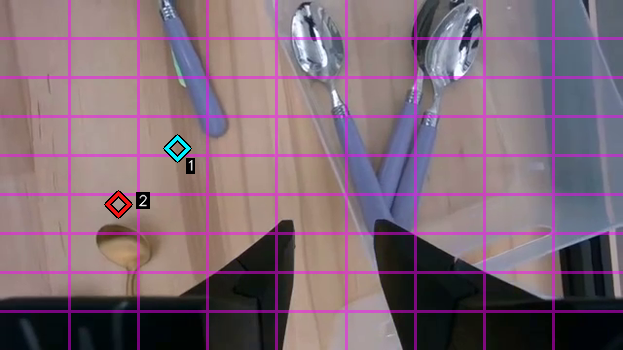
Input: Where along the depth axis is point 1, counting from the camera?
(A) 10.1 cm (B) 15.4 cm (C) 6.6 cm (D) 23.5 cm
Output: (D)
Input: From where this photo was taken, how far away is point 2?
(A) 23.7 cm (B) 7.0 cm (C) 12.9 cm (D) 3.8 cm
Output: (A)
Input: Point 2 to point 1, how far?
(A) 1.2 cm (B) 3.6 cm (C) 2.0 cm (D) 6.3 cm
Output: (D)
